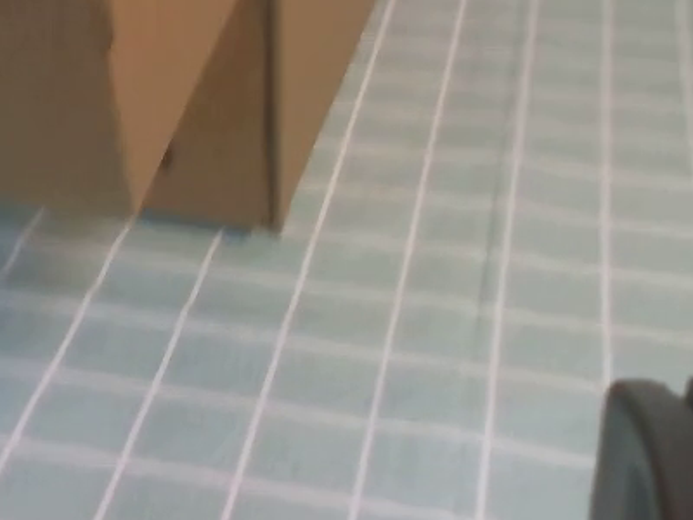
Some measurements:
The depth of the box at pixel x=189, y=18 is 0.348m.
The range from the camera to point x=591, y=344 is 0.474m.
Point x=323, y=248 is at a depth of 0.520m.
Looking through the camera, point x=522, y=344 is about 0.473m away.
Seen from the camera, point x=551, y=80 lies at a depth of 0.645m.
For point x=201, y=479 versus point x=118, y=84, closer to the camera is point x=118, y=84.
The distance between the lens and point x=59, y=181 is 0.325m.
